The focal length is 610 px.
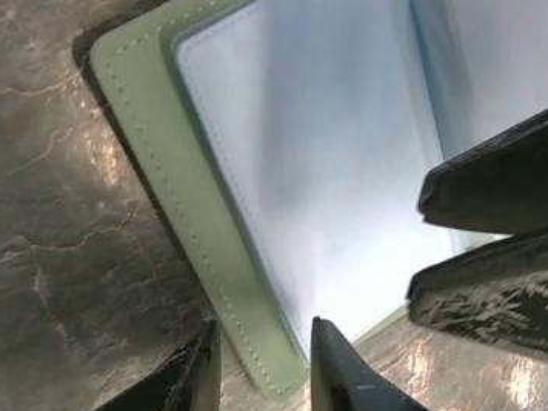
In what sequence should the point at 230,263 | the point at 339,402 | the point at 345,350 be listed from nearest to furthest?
the point at 339,402 < the point at 345,350 < the point at 230,263

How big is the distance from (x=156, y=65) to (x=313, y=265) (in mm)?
65

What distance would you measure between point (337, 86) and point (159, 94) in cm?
4.5

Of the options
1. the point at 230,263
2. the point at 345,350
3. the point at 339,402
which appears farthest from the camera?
the point at 230,263

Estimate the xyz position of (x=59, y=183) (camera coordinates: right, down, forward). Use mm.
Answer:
(-43, -4, 121)

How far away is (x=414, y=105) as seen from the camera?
157 mm

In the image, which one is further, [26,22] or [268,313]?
[268,313]

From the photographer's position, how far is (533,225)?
0.131m

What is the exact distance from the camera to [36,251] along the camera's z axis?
0.122 meters

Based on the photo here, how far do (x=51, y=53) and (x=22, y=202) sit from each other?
0.095ft

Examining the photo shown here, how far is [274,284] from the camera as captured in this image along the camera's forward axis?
0.154 metres

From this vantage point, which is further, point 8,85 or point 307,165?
point 307,165

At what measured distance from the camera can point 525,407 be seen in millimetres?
247

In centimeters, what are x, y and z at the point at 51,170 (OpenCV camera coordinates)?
(-4.4, -0.7, 12.0)

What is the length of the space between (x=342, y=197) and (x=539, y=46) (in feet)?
0.254

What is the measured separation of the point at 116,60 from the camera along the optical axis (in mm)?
117

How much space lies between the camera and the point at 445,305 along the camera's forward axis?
0.109 m

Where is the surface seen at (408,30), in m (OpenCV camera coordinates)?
(0.033, -0.042, 0.151)

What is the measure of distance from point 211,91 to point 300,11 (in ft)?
0.091

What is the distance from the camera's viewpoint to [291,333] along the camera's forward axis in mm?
160

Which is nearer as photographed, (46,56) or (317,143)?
(46,56)

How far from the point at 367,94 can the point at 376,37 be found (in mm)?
13

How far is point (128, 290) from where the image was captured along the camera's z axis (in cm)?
13.5
